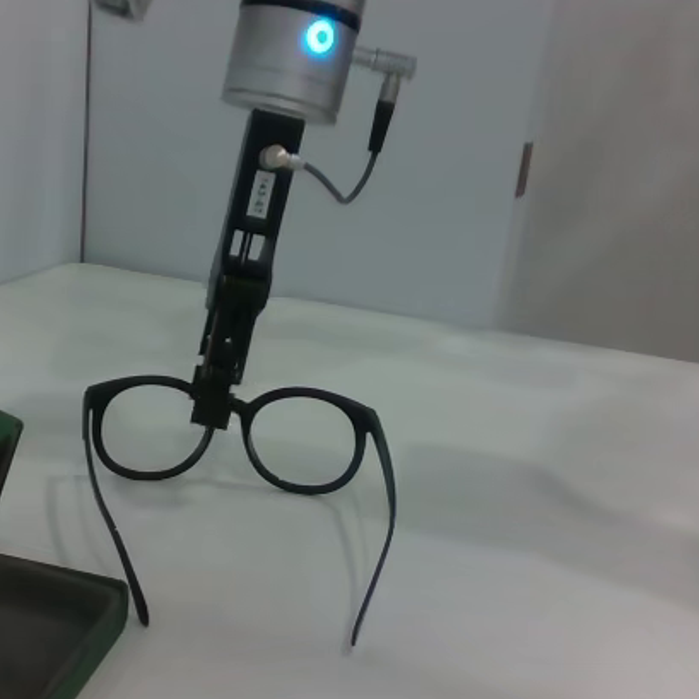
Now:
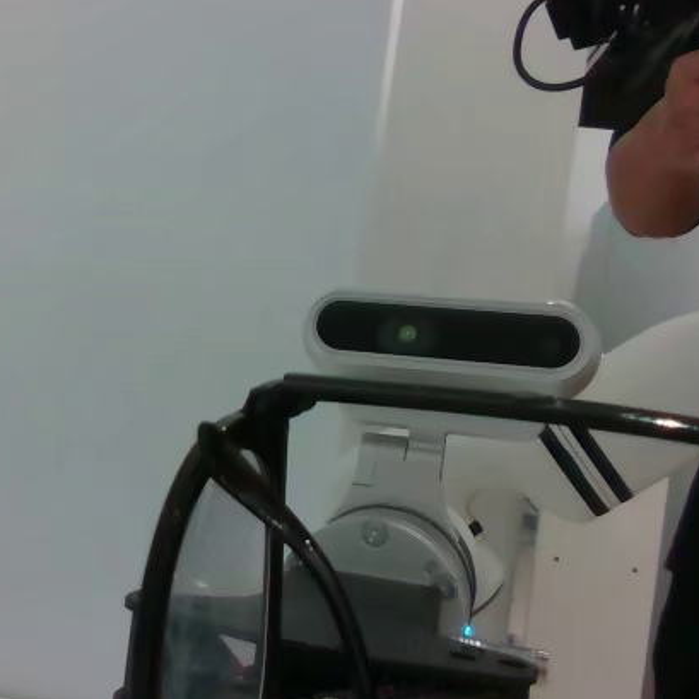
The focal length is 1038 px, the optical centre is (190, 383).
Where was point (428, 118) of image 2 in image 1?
out of view
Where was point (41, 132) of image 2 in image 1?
out of view
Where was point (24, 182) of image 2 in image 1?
out of view
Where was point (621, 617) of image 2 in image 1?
out of view
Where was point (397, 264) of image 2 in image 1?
out of view
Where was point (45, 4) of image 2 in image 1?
out of view
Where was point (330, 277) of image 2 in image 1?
out of view
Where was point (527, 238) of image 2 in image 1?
out of view
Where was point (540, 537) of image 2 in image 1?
out of view
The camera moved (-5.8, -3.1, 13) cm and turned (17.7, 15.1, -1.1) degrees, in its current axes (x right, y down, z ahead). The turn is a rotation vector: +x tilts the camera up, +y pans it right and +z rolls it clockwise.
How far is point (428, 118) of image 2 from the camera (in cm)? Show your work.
Match in image 1: out of view, so can't triangulate
Depth by eye ≈ 185.1 cm
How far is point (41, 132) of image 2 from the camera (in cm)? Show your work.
Match in image 1: out of view, so can't triangulate
Depth by eye ≈ 79.7 cm
